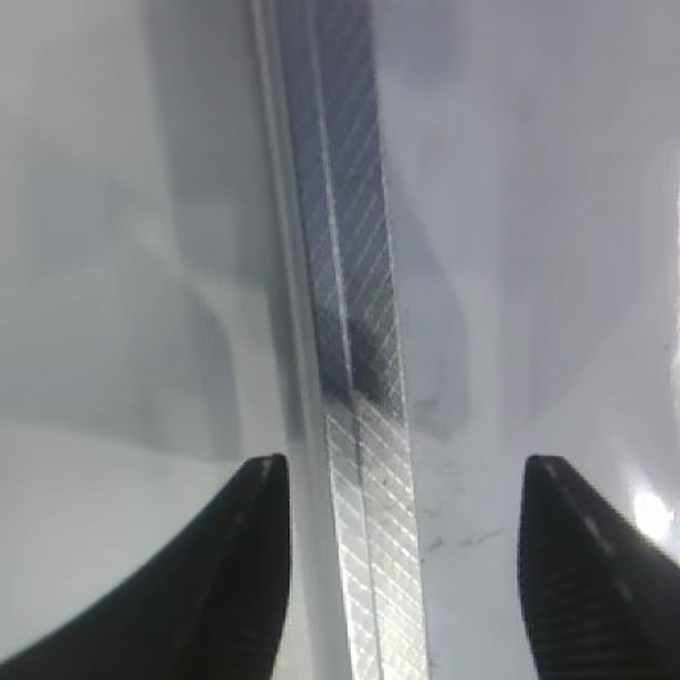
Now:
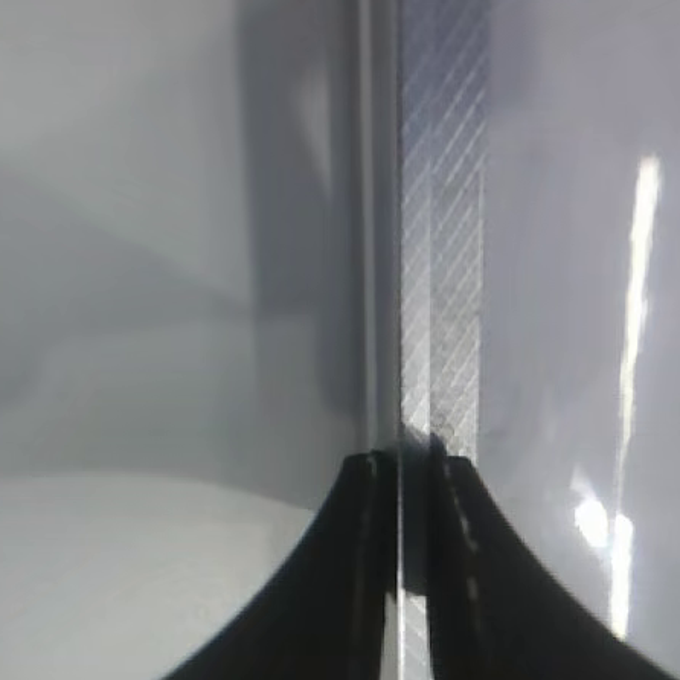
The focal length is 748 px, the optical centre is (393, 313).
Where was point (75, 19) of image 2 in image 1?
[7, 54]
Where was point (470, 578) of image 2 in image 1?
on the gripper
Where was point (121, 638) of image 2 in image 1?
[87, 593]
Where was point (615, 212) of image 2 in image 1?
[528, 196]
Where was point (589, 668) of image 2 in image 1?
on the gripper
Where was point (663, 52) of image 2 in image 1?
[561, 47]
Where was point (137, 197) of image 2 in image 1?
[73, 203]
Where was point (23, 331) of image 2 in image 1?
out of view
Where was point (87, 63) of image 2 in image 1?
[20, 90]
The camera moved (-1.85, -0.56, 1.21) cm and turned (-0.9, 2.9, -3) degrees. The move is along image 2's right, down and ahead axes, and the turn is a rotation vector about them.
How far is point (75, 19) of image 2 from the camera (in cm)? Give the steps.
In image 1: (7, 54)
Lens distortion: small
Corrected for the turn = (7, 54) rotated by (0.9, -2.9, 3) degrees = (-30, 12)
Disparity in x = -30 − 75 = -105 px
Pixels from centre = -30 − 393 = -423 px
Depth = (focal length × move right − pixels from centre × move ahead) / disparity = (748 × (-1.85) − (-423) × 1.21) / (-105) = (-1383.8 − (-511.83)) / (-105) = -871.97 / (-105) = 8.3 cm
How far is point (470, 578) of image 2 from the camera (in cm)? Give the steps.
In image 1: it moves with the camera, so can't triangulate
Depth by eye ≈ 8.2 cm
